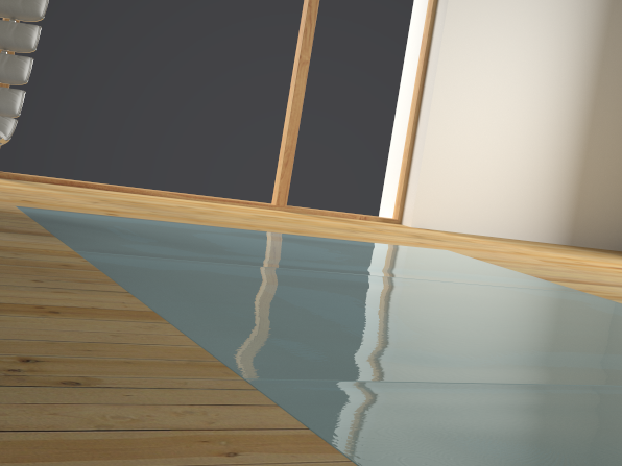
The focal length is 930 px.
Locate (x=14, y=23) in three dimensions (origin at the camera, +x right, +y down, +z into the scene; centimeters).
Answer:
(-133, -94, 409)

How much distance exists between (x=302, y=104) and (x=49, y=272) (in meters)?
3.59

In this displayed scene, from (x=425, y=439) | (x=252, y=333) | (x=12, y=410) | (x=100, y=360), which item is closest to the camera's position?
(x=12, y=410)

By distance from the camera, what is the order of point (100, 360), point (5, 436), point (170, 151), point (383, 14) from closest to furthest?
1. point (5, 436)
2. point (100, 360)
3. point (170, 151)
4. point (383, 14)

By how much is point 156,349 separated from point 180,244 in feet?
5.70

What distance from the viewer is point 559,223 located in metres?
7.18

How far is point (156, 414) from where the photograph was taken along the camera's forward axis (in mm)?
1623

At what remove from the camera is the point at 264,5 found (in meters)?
5.89

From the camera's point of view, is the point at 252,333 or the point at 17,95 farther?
the point at 17,95

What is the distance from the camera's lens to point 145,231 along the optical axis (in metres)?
3.98

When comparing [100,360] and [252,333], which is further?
[252,333]

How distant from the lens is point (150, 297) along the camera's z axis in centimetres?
261

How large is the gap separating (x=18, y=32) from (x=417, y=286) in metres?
2.09

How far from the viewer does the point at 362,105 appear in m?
6.36

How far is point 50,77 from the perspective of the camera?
534 centimetres

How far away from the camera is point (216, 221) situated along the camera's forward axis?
4853 millimetres

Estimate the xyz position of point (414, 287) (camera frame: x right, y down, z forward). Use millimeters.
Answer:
(406, 210, 3641)

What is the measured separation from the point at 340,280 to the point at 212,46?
275 cm

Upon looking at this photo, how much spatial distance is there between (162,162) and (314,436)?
4.28 metres

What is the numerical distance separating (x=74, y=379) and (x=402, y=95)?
503 cm

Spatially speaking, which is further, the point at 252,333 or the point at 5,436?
the point at 252,333

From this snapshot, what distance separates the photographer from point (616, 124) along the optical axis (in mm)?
7296

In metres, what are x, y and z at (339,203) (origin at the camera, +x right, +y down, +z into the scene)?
(0.20, -0.20, 6.40)
